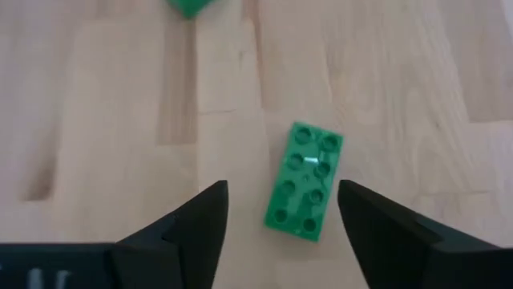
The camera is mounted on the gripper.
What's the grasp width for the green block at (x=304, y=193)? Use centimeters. About 3.1 cm.
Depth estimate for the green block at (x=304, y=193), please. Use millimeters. About 142 mm.
